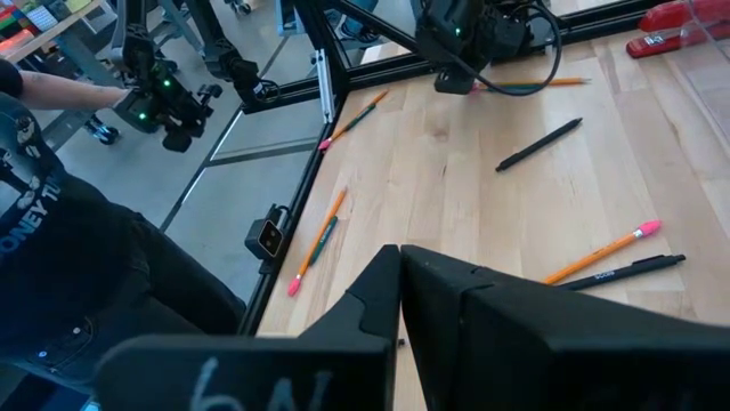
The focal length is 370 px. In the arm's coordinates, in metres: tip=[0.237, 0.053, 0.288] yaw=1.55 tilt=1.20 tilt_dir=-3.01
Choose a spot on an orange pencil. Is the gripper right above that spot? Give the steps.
Orange pencil: pixel (647, 228)
Spot straight below the gripper: below the picture
Gap right in the picture ≈ 0.200 m
Gap up in the picture ≈ 0.194 m
Picture right, in the arm's axes = (cos(yaw), sin(yaw)) = (cos(1.55), sin(1.55)) = (0.021, 1.000)
Picture up, in the arm's axes = (-sin(yaw), cos(yaw)) = (-1.000, 0.021)
Move = gap right × picture right + gap up × picture up = 0.200 × (0.021, 1.000) + 0.194 × (-1.000, 0.021) = (-0.190, 0.204) m
New position = tip + move = (0.237, 0.053) + (-0.190, 0.204) = (0.047, 0.257) m
Length of the move = √((-0.190)² + 0.204²) = 0.279 m
Lined up (within 0.02 m)? 0.279 ≥ 0.02, so no
